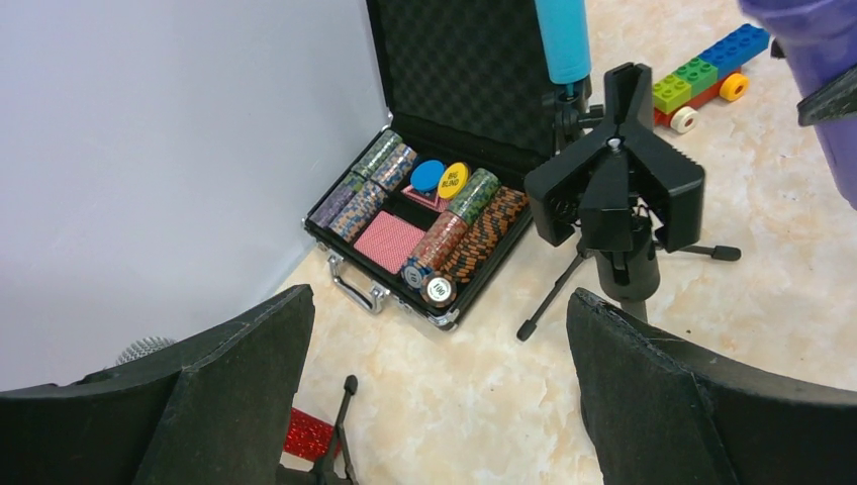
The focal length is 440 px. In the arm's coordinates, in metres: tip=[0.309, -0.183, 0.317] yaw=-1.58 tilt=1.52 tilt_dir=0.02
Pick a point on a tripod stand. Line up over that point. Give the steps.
Tripod stand: pixel (616, 166)
Spot straight below the gripper: (589, 459)
Offset right in the image ≈ 0.067 m
Offset up in the image ≈ 0.026 m
Image right, in the arm's axes = (cos(yaw), sin(yaw)) = (cos(-1.58), sin(-1.58)) = (-0.009, -1.000)
Image up, in the arm's axes = (-sin(yaw), cos(yaw)) = (1.000, -0.009)
Move = offset right × image right + offset up × image up = 0.067 × (-0.009, -1.000) + 0.026 × (1.000, -0.009) = (0.025, -0.067) m
Target = tip + move = (0.309, -0.183) + (0.025, -0.067) = (0.334, -0.250) m
Length of the move = √(0.025² + (-0.067)²) = 0.072 m
Lined up already (within 0.02 m)? 0.072 ≥ 0.02, so no
